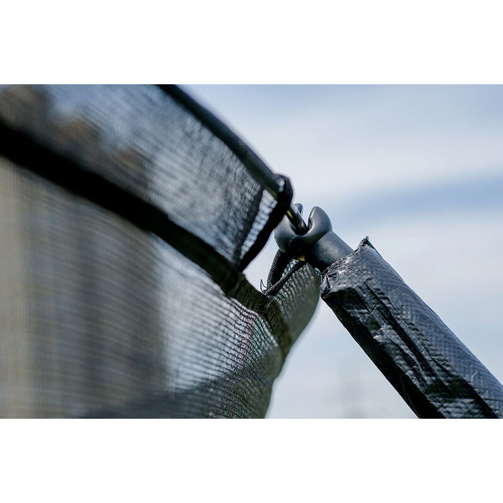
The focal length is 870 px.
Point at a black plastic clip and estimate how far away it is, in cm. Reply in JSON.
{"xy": [310, 238], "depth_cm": 65.3}
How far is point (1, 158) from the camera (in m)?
0.495
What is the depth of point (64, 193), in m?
0.512
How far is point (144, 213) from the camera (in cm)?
55.1
